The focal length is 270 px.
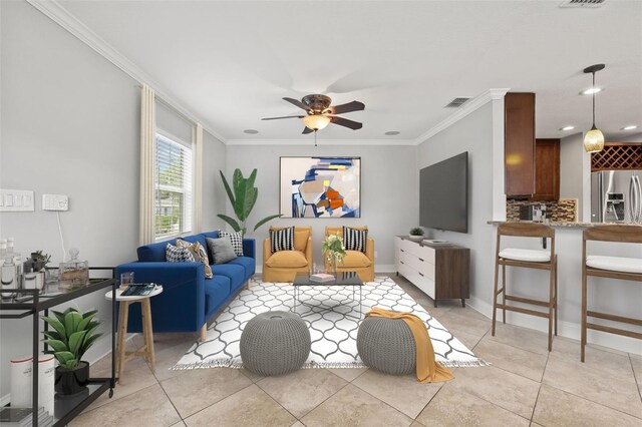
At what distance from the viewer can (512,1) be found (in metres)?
1.78

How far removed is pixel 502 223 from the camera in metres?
2.84

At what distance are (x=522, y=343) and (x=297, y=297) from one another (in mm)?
2478

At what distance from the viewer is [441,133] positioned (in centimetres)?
435

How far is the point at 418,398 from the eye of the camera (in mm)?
1710

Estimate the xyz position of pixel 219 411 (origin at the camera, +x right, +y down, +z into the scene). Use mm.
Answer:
(-604, 1174, 1609)

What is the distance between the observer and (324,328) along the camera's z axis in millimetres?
2738

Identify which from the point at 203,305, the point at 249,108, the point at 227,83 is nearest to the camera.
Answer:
the point at 203,305

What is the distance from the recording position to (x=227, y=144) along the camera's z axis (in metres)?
5.22

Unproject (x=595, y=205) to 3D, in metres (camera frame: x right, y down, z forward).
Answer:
(4.80, -0.13, 4.75)

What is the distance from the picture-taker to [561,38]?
214 cm

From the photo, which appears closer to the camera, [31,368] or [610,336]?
[31,368]

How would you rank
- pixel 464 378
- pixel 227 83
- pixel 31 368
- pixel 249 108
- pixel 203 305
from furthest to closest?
1. pixel 249 108
2. pixel 227 83
3. pixel 203 305
4. pixel 464 378
5. pixel 31 368

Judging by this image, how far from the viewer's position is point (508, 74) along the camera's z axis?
2.70 meters

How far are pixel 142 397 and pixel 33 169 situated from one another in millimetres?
1631

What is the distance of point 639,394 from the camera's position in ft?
5.82

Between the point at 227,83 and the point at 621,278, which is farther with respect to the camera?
the point at 227,83

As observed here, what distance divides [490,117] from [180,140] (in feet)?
12.8

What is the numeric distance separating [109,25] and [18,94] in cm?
83

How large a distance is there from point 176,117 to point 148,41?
1.46m

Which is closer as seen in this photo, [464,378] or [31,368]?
[31,368]

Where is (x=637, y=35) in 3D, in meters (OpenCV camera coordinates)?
(2.45, -1.38, 2.10)

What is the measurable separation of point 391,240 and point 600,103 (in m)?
3.42
